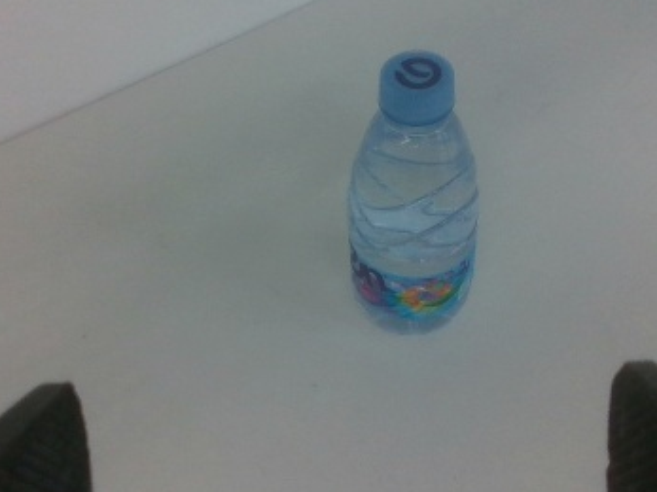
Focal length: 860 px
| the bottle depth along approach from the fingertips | 25.7 centimetres |
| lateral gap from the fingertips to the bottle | Right by 3.5 centimetres |
